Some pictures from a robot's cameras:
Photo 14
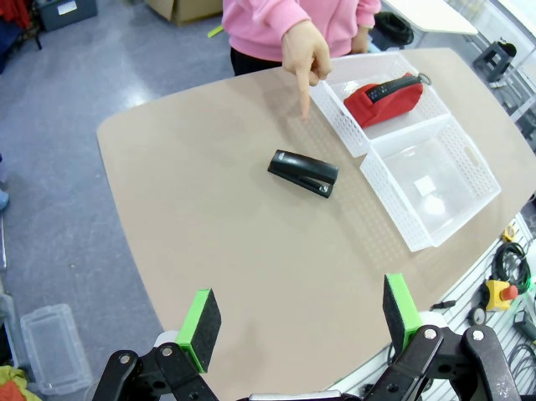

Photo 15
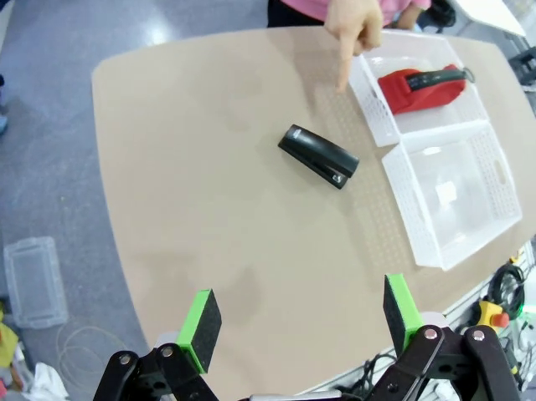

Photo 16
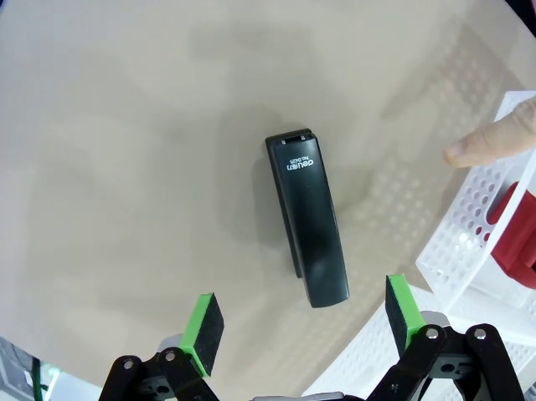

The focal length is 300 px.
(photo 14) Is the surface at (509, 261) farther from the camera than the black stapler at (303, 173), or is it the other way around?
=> surface at (509, 261)
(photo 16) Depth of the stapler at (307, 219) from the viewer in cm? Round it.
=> 18
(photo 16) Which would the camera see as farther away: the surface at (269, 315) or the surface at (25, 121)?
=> surface at (269, 315)
